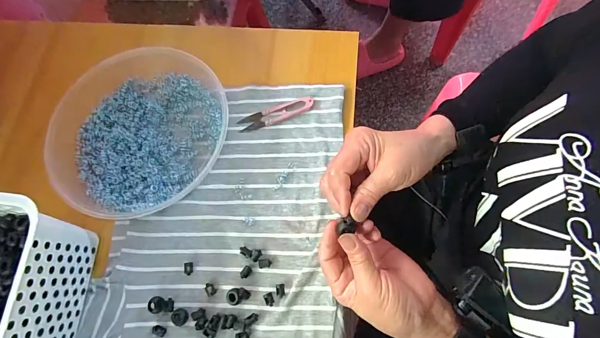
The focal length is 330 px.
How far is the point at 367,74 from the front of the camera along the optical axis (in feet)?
3.47

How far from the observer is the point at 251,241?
38.9cm

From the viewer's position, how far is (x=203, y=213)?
40.2 centimetres

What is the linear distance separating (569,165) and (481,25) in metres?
1.08

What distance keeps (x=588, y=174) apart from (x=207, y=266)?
36.3 cm

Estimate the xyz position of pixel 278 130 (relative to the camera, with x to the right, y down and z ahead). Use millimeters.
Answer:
(-28, -51, 433)

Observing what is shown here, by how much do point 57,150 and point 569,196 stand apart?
1.762ft

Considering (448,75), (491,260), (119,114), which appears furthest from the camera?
(448,75)

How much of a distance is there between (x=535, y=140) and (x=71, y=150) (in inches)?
20.46

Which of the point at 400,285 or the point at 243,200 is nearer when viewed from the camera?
the point at 400,285

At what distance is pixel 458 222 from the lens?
1.365 feet

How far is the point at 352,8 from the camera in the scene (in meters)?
1.17

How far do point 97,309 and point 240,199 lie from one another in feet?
0.66

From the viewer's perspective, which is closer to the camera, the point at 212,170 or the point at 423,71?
the point at 212,170

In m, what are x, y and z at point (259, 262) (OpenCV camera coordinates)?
(-0.046, 0.107, 0.375)

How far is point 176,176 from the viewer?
0.41 meters

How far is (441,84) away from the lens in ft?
3.46

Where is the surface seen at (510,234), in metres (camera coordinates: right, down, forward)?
(0.182, 0.057, 0.285)

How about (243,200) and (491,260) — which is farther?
(243,200)

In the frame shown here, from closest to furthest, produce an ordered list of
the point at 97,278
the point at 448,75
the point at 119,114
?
the point at 97,278 → the point at 119,114 → the point at 448,75

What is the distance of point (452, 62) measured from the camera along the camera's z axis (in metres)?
1.07

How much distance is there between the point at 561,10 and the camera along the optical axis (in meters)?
1.15

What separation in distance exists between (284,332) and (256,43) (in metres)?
0.39
